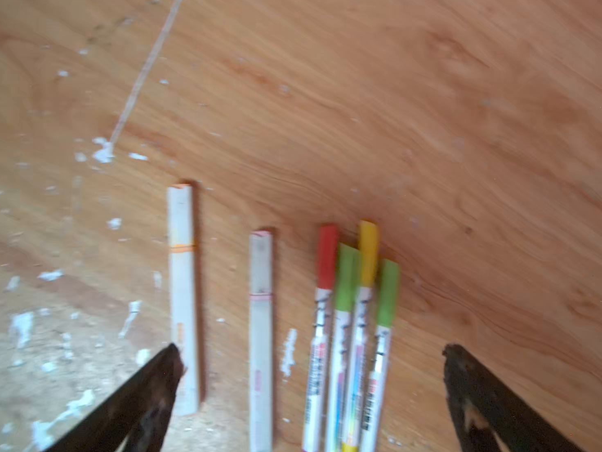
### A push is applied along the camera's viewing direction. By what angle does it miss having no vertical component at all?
82 degrees

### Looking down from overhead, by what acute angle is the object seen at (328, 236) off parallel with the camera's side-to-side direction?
89 degrees

